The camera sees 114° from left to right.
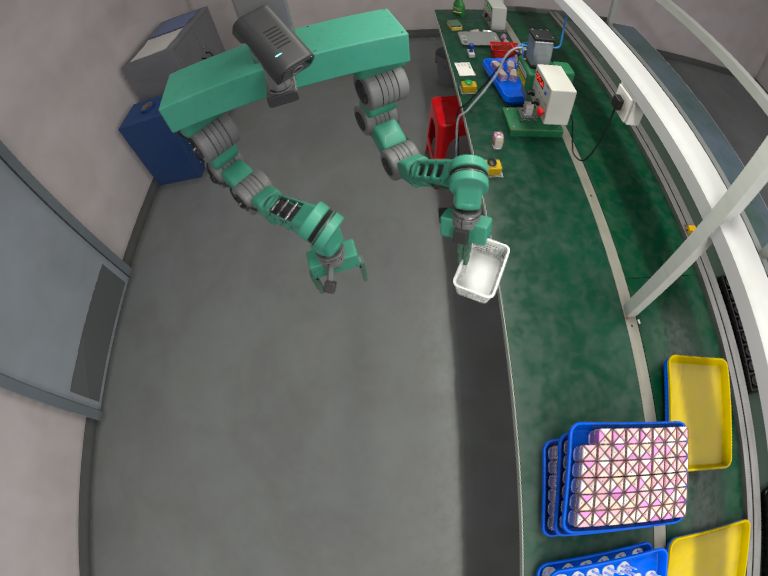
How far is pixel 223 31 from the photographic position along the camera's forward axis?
2934mm

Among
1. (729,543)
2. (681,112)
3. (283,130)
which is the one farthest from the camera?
(283,130)

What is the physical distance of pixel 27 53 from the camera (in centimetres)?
112.2

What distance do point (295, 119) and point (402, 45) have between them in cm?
219.9

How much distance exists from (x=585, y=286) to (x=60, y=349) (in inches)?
95.25

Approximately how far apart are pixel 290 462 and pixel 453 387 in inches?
32.80

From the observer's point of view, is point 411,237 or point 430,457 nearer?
point 430,457

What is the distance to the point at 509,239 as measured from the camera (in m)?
1.165

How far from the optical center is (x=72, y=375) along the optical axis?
5.242 feet

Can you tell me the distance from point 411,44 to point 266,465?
3526 millimetres

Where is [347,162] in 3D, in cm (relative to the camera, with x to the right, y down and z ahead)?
(-23.8, -81.8, 241.0)

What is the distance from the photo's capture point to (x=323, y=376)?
5.878ft

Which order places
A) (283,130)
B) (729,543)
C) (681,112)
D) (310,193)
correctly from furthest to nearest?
1. (283,130)
2. (310,193)
3. (681,112)
4. (729,543)

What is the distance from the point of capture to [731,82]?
275.9 centimetres

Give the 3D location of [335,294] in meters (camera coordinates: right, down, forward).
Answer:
(-0.252, 0.034, 1.983)

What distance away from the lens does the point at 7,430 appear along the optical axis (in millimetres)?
1103

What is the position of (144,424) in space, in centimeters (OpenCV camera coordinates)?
(-131.6, 75.0, 173.8)

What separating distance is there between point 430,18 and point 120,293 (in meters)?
3.435

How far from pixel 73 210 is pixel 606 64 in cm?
312.0

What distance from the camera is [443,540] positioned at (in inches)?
55.08

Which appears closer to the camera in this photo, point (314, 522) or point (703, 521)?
point (703, 521)

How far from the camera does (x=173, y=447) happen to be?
167.4cm
